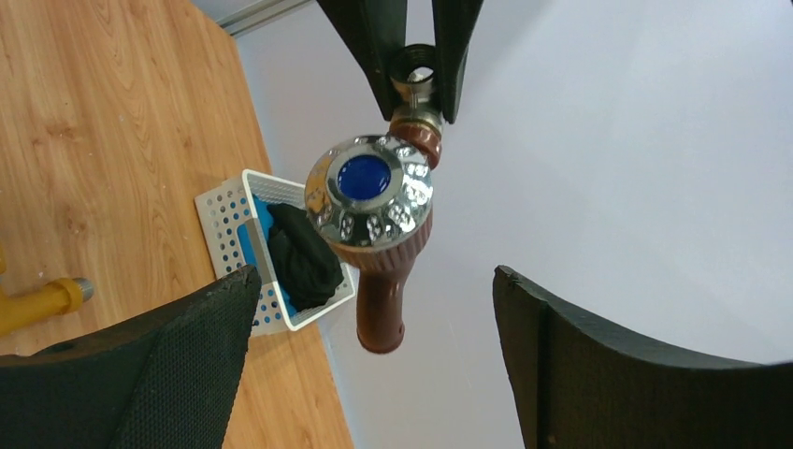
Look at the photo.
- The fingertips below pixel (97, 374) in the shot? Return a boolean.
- False.
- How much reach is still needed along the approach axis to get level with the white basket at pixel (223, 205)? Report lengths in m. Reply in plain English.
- Approximately 0.258 meters.
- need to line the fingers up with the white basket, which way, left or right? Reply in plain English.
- The white basket? left.
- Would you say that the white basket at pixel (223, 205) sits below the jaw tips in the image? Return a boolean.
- False.
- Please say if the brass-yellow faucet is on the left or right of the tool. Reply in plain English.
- left
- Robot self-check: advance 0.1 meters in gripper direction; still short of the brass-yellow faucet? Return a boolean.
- false
